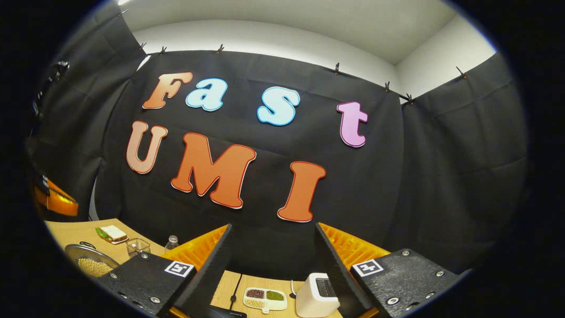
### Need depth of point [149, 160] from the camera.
The camera sees point [149, 160] at a depth of 0.633 metres.

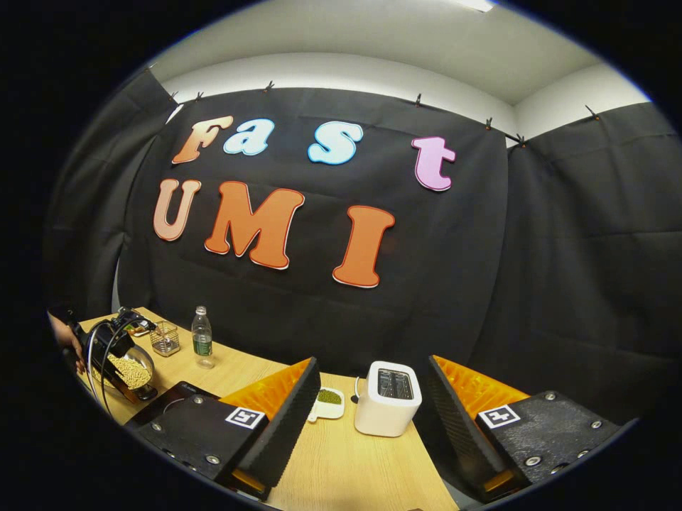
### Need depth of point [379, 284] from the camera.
The camera sees point [379, 284] at a depth of 0.718 metres.

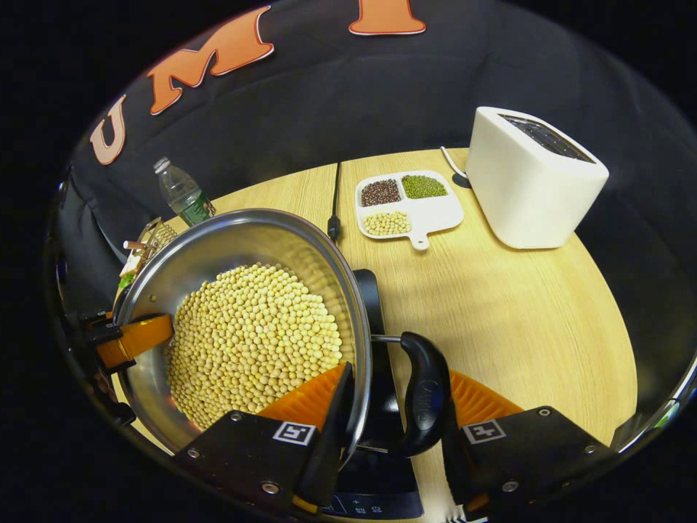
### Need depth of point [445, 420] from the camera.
The camera sees point [445, 420] at a depth of 0.072 metres.

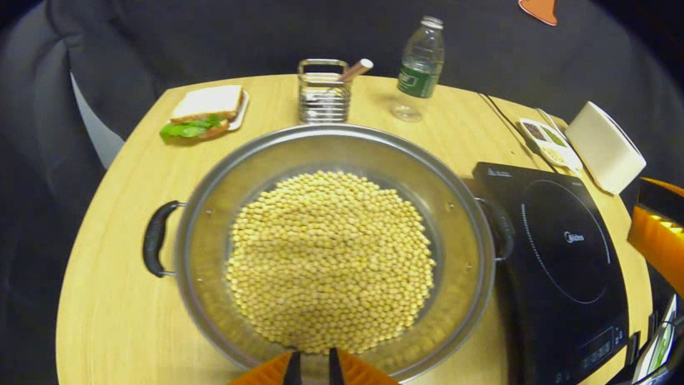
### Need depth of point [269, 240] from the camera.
The camera sees point [269, 240] at a depth of 0.256 metres.

